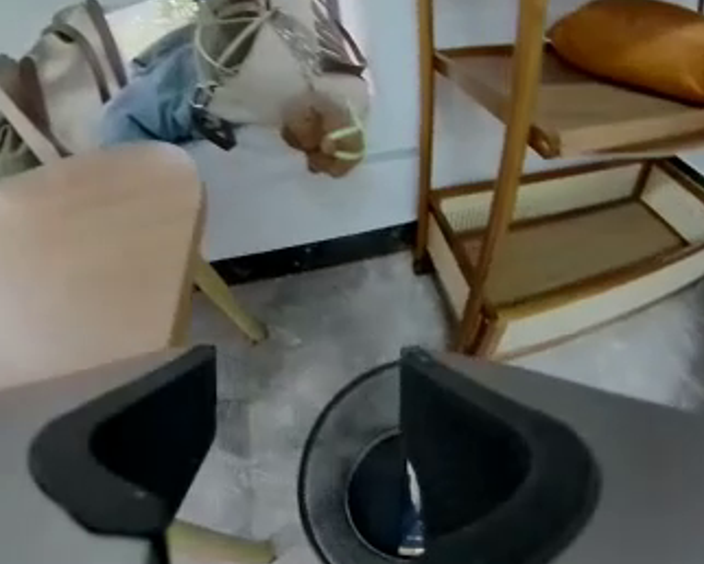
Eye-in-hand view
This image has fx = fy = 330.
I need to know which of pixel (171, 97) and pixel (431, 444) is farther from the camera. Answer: The more distant is pixel (171, 97).
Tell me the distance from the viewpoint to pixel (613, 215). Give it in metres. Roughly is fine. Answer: Its depth is about 0.72 m.
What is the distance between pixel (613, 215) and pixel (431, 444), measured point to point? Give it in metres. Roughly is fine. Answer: About 0.91 m.
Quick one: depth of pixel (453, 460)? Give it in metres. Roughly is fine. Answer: About 0.08 m from the camera.
